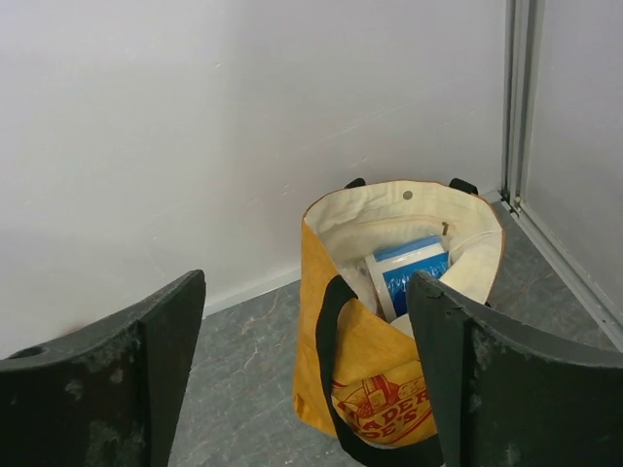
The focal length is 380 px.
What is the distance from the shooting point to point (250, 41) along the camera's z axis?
0.430 m

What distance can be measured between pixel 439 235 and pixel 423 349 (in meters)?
0.442

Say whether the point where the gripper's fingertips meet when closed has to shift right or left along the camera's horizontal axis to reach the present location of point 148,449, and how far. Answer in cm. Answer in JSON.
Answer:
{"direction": "left", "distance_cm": 4.0}

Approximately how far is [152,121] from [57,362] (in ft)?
1.533

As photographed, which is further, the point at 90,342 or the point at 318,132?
the point at 318,132

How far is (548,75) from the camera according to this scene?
18.17 inches

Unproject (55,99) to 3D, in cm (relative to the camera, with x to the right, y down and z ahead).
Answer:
(-29.4, -15.7, 43.7)

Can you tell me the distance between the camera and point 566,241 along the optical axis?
1.875 ft

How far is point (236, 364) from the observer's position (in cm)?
65.3

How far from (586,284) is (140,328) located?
0.623 metres

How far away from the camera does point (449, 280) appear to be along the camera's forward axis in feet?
1.264

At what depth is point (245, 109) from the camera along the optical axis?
487mm

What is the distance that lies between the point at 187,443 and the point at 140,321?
60.9 centimetres

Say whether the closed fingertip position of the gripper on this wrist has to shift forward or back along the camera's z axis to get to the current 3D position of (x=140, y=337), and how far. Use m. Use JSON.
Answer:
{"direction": "back", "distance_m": 0.055}

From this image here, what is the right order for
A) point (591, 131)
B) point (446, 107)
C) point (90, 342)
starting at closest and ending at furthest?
point (90, 342) < point (591, 131) < point (446, 107)

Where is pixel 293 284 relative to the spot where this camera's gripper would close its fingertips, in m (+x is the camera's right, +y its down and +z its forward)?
(-0.028, 0.075, 0.562)

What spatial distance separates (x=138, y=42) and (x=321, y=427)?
52.6cm

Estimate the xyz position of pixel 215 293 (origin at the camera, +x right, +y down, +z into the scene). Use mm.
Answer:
(-183, 113, 741)

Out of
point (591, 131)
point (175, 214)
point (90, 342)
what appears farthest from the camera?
point (175, 214)

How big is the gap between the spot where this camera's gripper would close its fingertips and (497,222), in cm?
36.6

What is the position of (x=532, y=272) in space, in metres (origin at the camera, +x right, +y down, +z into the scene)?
(0.339, 0.058, 0.575)

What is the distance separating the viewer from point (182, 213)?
1.934 ft

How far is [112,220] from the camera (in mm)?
574

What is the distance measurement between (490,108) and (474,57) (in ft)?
0.298

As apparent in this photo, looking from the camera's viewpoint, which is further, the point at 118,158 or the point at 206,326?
the point at 206,326

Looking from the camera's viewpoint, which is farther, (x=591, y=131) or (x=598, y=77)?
(x=591, y=131)

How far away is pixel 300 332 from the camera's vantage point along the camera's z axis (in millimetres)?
480
